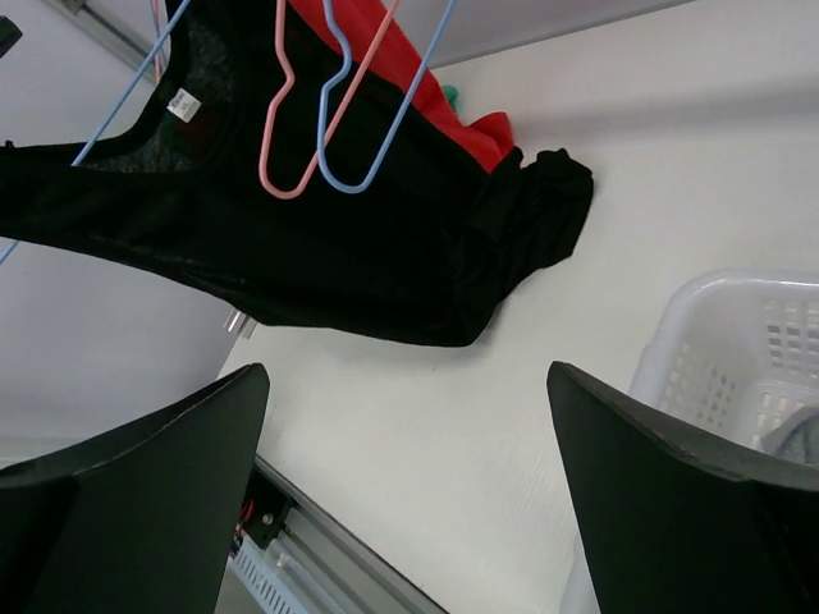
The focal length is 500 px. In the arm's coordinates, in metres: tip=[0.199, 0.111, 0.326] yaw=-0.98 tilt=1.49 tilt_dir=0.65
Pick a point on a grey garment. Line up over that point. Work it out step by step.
Grey garment: at (795, 441)
Going straight down, the gripper lands at: (678, 528)
Offset right in the image ≈ 0.088 m
Offset up in the image ≈ 0.042 m
Image right, in the arm's axes = (cos(yaw), sin(yaw)) = (cos(-0.98), sin(-0.98)) = (0.557, -0.830)
Image up, in the arm's axes = (-sin(yaw), cos(yaw)) = (0.830, 0.557)
Move = offset right × image right + offset up × image up = 0.088 × (0.557, -0.830) + 0.042 × (0.830, 0.557) = (0.084, -0.050) m
Target = tip + move = (0.199, 0.111) + (0.084, -0.050) = (0.283, 0.061) m
Length of the move = √(0.084² + (-0.050)²) = 0.098 m
Lined up before moving (within 0.02 m)? 0.098 ≥ 0.02, so no
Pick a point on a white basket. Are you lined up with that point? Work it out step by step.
White basket: at (730, 363)
Going straight down, the gripper lands at: (678, 528)
Offset right in the image ≈ 0.072 m
Offset up in the image ≈ 0.094 m
Image right, in the arm's axes = (cos(yaw), sin(yaw)) = (cos(-0.98), sin(-0.98)) = (0.557, -0.830)
Image up, in the arm's axes = (-sin(yaw), cos(yaw)) = (0.830, 0.557)
Move = offset right × image right + offset up × image up = 0.072 × (0.557, -0.830) + 0.094 × (0.830, 0.557) = (0.118, -0.007) m
Target = tip + move = (0.199, 0.111) + (0.118, -0.007) = (0.317, 0.104) m
Length of the move = √(0.118² + (-0.007)²) = 0.118 m
Lined up (within 0.02 m)? 0.118 ≥ 0.02, so no
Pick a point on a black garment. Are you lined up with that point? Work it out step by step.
Black garment: at (411, 261)
Going straight down, the gripper lands at: (678, 528)
Offset right in the image ≈ -0.171 m
Offset up in the image ≈ 0.276 m
Image right, in the arm's axes = (cos(yaw), sin(yaw)) = (cos(-0.98), sin(-0.98)) = (0.557, -0.830)
Image up, in the arm's axes = (-sin(yaw), cos(yaw)) = (0.830, 0.557)
Move = offset right × image right + offset up × image up = -0.171 × (0.557, -0.830) + 0.276 × (0.830, 0.557) = (0.134, 0.296) m
Target = tip + move = (0.199, 0.111) + (0.134, 0.296) = (0.333, 0.407) m
Length of the move = √(0.134² + 0.296²) = 0.325 m
Lined up (within 0.02 m)? 0.325 ≥ 0.02, so no
